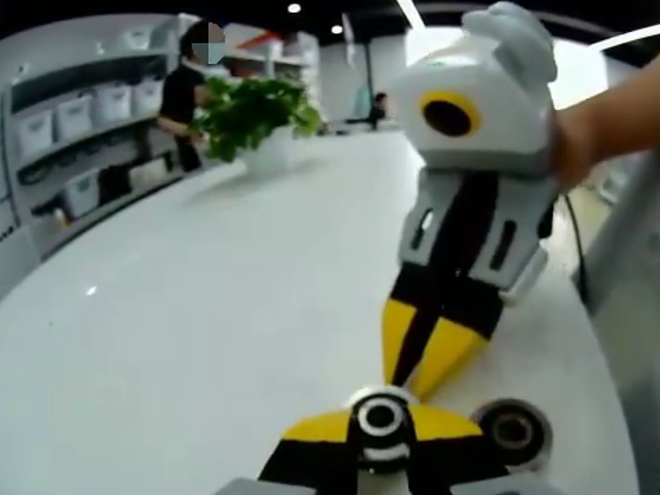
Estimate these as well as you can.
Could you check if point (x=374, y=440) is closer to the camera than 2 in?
No
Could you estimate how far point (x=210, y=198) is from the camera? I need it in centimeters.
Close to 68.0 cm.
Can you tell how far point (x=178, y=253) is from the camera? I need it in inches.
Approximately 15.0 in.
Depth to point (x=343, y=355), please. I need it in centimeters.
The depth is 17.7 cm.
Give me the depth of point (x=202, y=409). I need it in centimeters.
14.8 cm, roughly.
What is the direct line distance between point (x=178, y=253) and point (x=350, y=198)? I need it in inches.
Close to 11.1 in.
